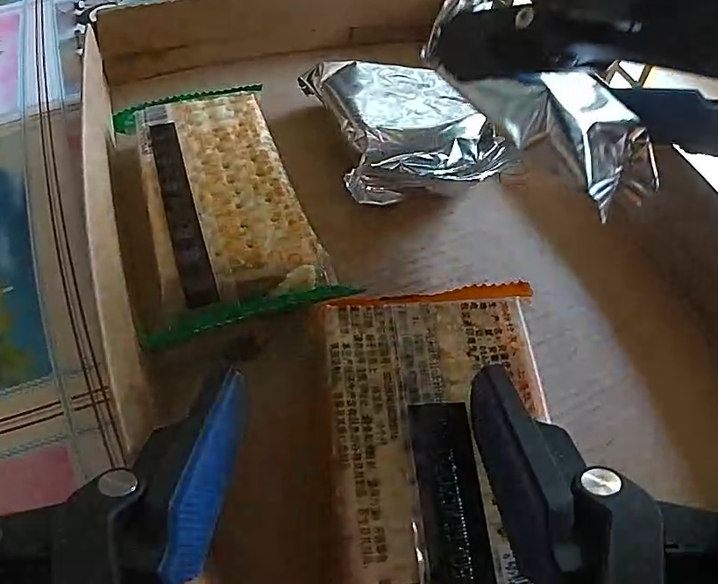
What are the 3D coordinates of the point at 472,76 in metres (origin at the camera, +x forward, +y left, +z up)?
(0.136, -0.031, 0.058)

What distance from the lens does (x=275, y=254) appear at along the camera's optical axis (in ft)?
0.499

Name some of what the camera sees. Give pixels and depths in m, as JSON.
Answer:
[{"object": "green-edged cracker packet", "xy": [221, 199], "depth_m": 0.161}, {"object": "shallow cardboard box", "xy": [99, 189], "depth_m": 0.148}, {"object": "orange-edged cracker packet", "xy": [414, 435], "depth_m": 0.124}, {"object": "silver foil packet", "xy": [414, 128], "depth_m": 0.169}]

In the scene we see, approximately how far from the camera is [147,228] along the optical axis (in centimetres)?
16.1

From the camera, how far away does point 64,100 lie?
8.51 inches

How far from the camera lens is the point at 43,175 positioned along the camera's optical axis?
7.36 inches

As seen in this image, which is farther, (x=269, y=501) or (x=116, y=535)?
(x=269, y=501)

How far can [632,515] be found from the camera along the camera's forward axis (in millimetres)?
69

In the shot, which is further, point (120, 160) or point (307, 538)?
point (120, 160)

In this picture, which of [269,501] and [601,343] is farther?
[601,343]

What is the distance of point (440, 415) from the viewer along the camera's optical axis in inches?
5.00

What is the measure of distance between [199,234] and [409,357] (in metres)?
0.070

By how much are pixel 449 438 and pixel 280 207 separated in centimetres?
8.5

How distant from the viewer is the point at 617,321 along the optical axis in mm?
176

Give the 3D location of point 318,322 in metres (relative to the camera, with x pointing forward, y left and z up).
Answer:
(0.140, 0.010, -0.008)

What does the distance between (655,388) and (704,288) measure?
0.056 metres

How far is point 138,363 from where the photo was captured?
0.125 meters

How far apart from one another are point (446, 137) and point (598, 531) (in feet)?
0.424
